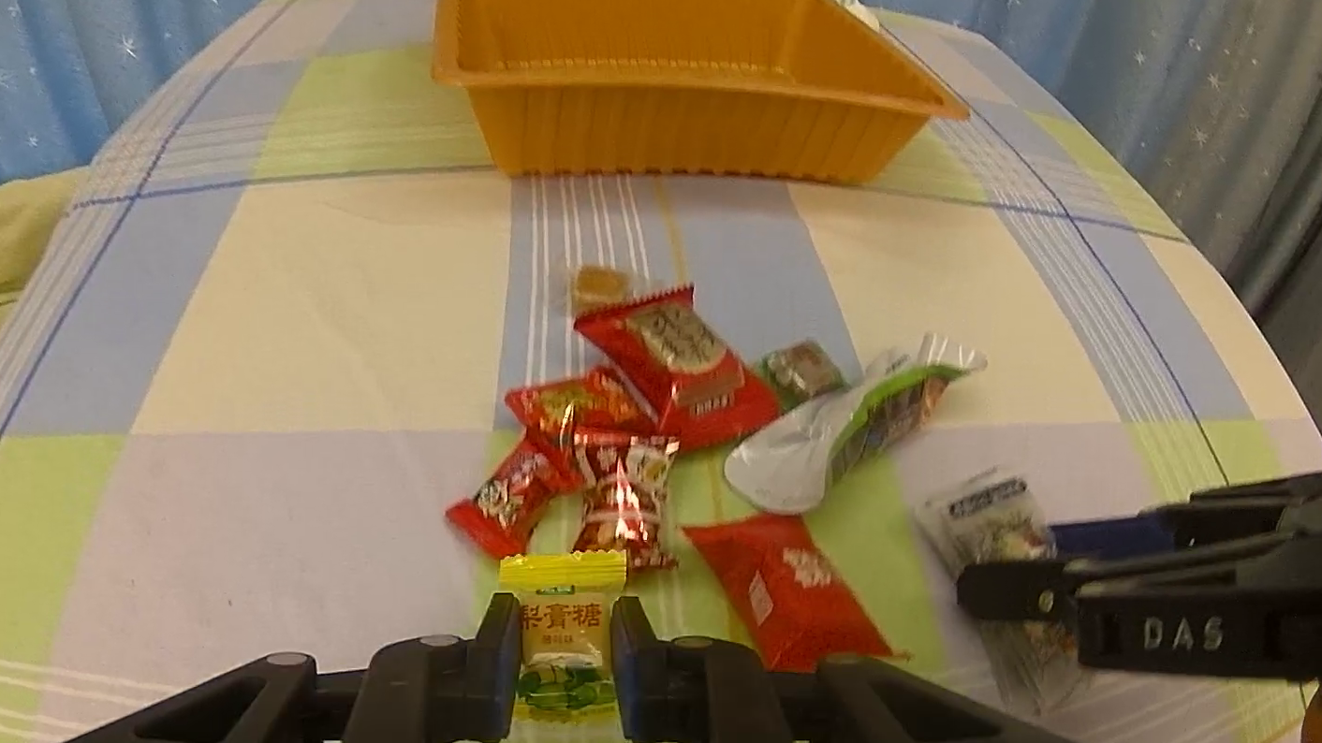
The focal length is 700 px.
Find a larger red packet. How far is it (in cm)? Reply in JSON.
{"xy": [704, 395], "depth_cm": 23.1}
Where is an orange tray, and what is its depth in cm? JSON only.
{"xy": [621, 112], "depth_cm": 30.0}
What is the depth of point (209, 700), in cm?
8.0
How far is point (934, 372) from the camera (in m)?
0.24
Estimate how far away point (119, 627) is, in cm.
19.1
